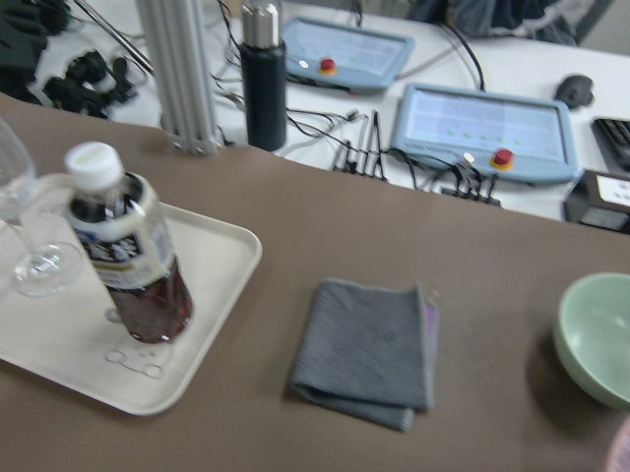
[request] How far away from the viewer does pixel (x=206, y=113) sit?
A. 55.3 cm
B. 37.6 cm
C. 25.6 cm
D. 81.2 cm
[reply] A.
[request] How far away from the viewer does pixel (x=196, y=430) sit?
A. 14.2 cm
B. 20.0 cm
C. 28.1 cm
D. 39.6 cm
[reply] D.
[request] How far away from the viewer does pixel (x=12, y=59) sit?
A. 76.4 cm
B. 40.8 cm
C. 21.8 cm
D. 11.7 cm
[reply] A.
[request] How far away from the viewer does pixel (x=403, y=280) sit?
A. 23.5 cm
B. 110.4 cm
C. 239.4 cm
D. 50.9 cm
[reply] D.
